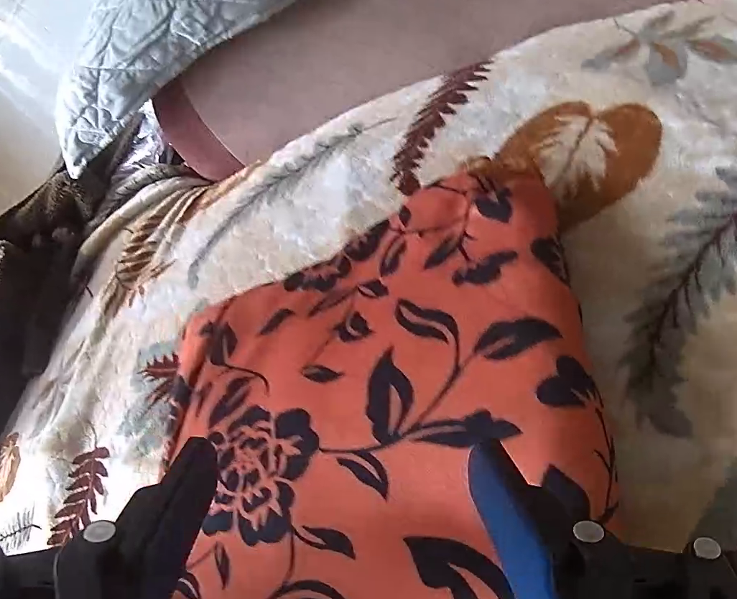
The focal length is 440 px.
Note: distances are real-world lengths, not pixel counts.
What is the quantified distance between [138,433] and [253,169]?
32.5cm

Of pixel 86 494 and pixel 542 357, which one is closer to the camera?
pixel 542 357

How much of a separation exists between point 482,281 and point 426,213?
0.193 ft

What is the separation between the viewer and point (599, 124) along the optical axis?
264 millimetres

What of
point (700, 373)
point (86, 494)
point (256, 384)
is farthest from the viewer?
point (86, 494)

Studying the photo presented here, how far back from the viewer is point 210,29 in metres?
0.368

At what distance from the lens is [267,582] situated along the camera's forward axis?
0.498 ft

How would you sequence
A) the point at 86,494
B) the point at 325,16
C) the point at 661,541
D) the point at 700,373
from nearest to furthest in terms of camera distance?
the point at 661,541 < the point at 700,373 < the point at 86,494 < the point at 325,16

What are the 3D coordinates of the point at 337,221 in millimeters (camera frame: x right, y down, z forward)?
(-24, -61, 341)

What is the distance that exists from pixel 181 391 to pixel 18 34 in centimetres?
95.7

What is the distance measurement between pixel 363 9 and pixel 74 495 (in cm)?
56.1

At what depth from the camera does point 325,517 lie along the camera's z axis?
0.158m

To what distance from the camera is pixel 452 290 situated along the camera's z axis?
0.193m

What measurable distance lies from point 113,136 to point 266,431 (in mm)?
470

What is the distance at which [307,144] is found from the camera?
0.455 m

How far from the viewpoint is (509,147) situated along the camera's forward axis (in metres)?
0.295

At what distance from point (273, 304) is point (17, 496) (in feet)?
1.529

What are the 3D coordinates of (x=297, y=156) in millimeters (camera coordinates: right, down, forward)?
(-74, -152, 449)

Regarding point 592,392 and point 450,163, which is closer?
point 592,392

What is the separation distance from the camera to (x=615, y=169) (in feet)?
0.787

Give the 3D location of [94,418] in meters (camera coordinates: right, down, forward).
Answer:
(-0.276, 0.118, 0.372)

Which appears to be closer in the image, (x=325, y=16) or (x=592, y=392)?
(x=592, y=392)

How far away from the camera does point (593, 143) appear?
259mm
